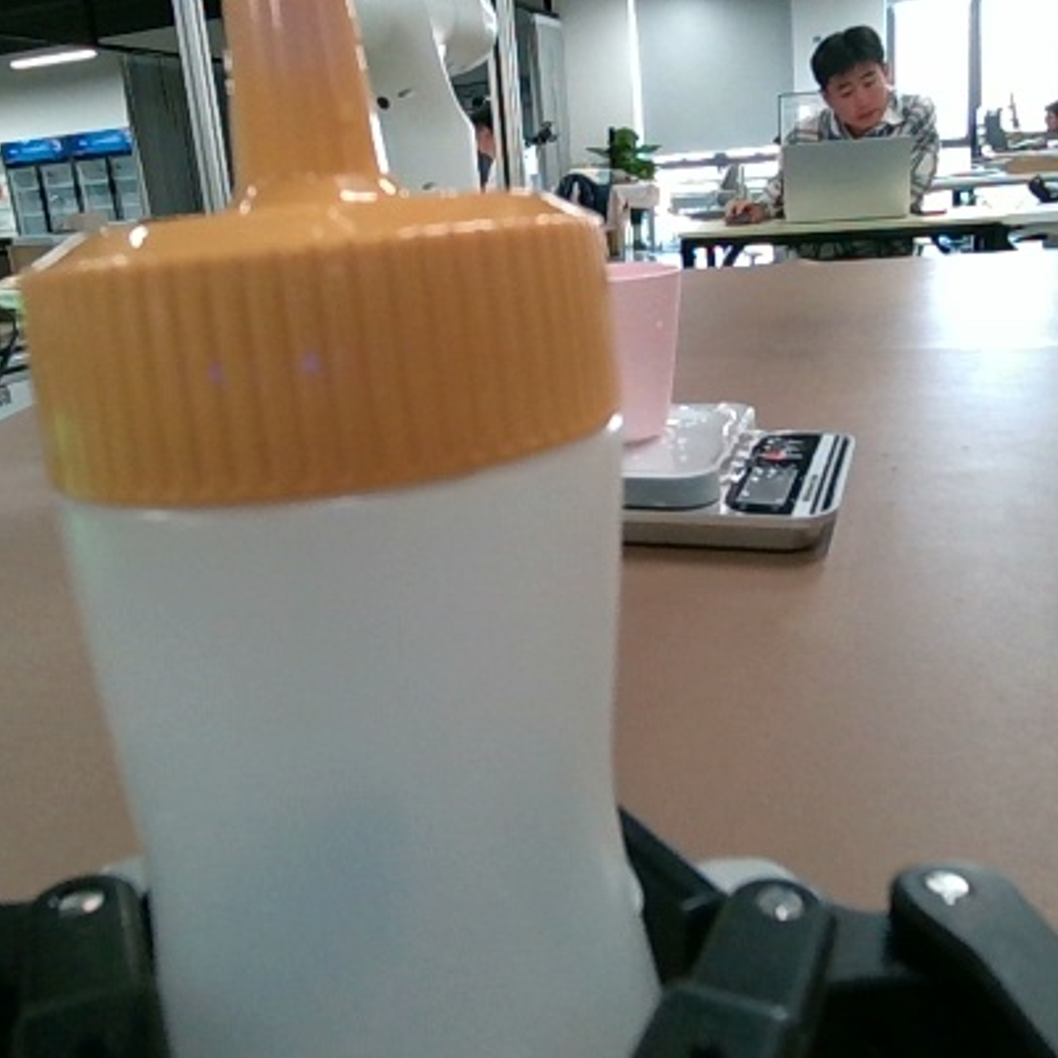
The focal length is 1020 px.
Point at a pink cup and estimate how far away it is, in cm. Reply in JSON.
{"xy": [639, 286], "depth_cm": 47.6}
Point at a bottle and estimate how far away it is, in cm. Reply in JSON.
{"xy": [331, 426], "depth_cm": 6.9}
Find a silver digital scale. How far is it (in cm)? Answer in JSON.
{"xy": [716, 484], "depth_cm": 46.6}
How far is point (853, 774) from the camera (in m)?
0.286
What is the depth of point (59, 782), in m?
0.314
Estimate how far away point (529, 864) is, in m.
0.084
